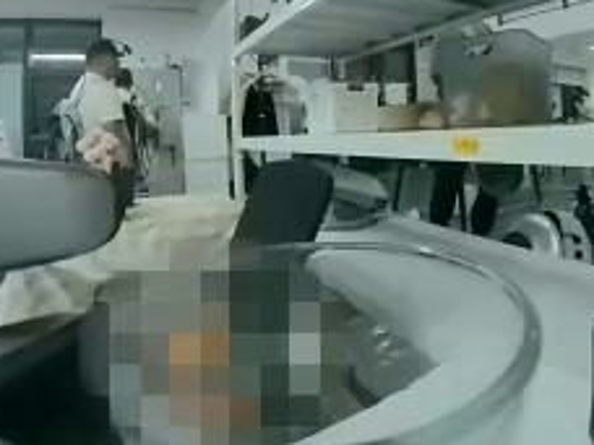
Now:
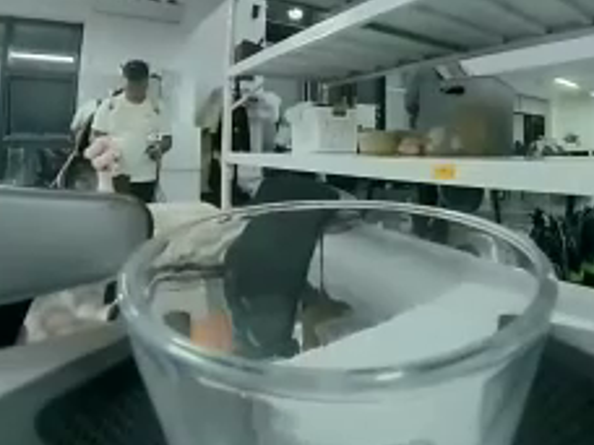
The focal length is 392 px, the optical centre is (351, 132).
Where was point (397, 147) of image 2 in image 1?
[418, 120]
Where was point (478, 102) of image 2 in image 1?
[506, 62]
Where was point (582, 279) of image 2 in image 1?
out of view
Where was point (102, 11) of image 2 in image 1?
[119, 6]
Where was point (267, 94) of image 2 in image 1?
[291, 78]
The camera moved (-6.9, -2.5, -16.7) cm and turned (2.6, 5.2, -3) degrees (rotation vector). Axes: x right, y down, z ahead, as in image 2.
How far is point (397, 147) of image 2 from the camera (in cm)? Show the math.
Same point in image 1: (418, 120)
Lens distortion: small
With the camera's turn undone = (418, 120) rotated by (-2.6, -5.2, 3) degrees = (382, 140)
Disparity in x = 382 - 397 = -15 px
Pixels from centre = 382 - 351 = 31 px
Depth = (focal length * move right - pixels from centre * move ahead) / disparity = (392 * (-6.9) - 31 * (-16.7)) / (-15) = (-2704.8 - (-517.7)) / (-15) = -2187.1 / (-15) = 145.8 cm
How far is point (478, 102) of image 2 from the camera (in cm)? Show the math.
Same point in image 1: (506, 62)
Lens distortion: too large to triangulate
Estimated depth: about 113.8 cm
